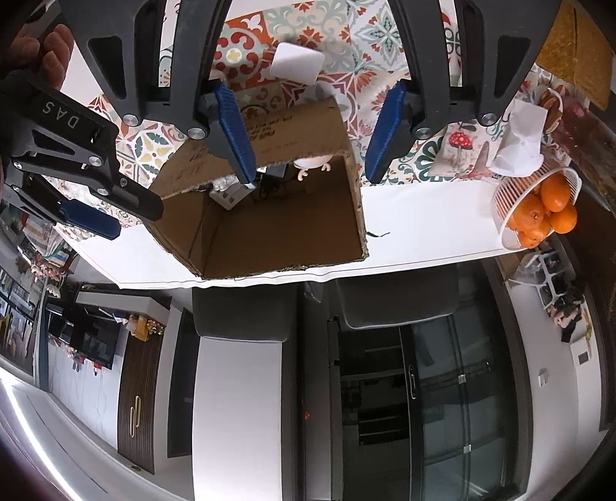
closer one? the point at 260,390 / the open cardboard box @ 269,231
The closer one is the open cardboard box @ 269,231.
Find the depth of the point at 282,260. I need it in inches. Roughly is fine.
Around 12 inches.
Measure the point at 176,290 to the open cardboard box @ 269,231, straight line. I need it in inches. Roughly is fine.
I'd say 101 inches.
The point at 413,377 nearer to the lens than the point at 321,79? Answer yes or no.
No
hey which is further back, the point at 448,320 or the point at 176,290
The more distant is the point at 176,290.
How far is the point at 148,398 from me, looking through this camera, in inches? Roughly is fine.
The camera is 66 inches from the point at 148,398.
